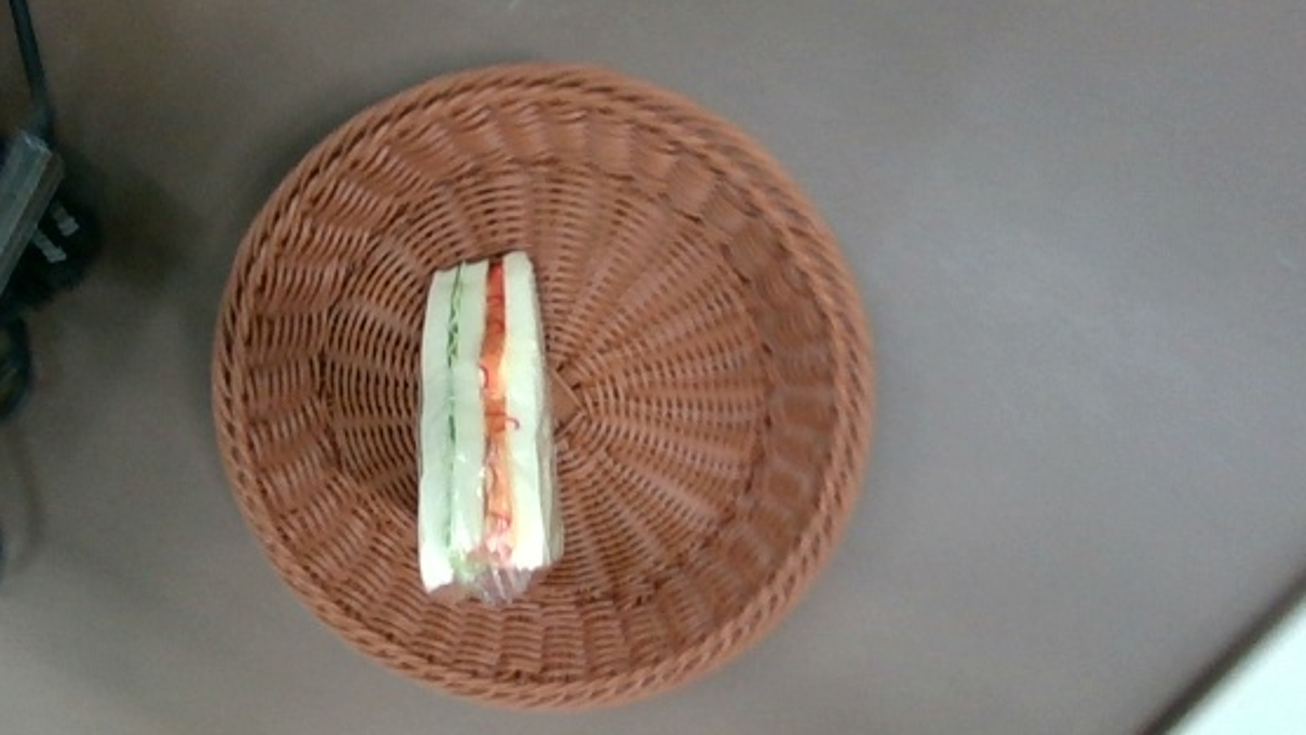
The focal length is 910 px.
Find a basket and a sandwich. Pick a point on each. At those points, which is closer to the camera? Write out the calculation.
Basket: at (745, 280), depth: about 42.3 cm
Sandwich: at (485, 426), depth: about 36.8 cm
Depths: 36.8 < 42.3
Closer to the camera: sandwich
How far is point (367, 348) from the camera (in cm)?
44.4
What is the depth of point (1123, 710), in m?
0.48
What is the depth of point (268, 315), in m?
0.41
